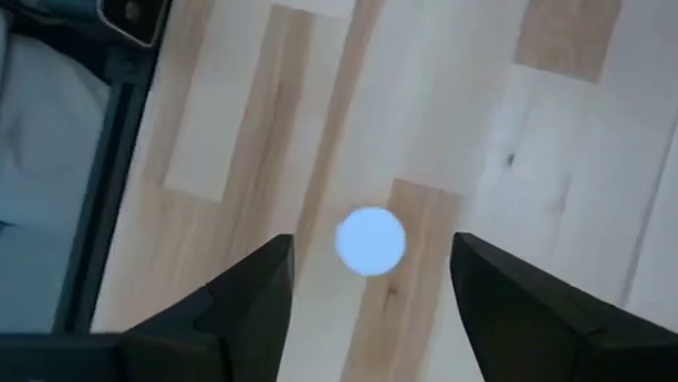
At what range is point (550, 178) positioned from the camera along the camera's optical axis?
21.9 cm

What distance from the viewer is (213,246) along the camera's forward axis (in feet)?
0.747

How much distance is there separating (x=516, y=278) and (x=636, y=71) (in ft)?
0.657

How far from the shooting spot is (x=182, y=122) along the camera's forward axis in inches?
8.89

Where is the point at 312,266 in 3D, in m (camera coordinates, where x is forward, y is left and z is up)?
(0.226, 0.014, -0.041)

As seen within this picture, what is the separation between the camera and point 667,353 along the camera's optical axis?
0.150ft

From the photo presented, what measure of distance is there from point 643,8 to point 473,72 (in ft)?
0.309

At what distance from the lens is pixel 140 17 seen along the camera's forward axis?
0.197 m

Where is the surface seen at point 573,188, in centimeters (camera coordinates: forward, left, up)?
(21.9, -12.3, 0.1)

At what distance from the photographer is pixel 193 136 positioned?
0.226 meters

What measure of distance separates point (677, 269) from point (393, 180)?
155 mm

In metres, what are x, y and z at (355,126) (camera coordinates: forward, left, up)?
(0.222, -0.008, 0.034)

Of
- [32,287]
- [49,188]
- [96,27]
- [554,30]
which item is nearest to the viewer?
[96,27]

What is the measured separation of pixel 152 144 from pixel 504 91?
0.192 metres

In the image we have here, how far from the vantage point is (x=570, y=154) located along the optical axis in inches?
8.60

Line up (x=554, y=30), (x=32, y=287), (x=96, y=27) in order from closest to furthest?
(x=96, y=27), (x=554, y=30), (x=32, y=287)

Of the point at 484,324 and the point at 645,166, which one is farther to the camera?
the point at 645,166

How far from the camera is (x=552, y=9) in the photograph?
0.216 meters

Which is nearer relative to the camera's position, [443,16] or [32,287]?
[443,16]

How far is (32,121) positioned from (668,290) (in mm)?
549

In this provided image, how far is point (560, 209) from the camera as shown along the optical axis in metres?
0.219

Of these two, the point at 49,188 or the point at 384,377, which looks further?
the point at 49,188

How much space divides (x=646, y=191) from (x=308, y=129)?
18.0 centimetres
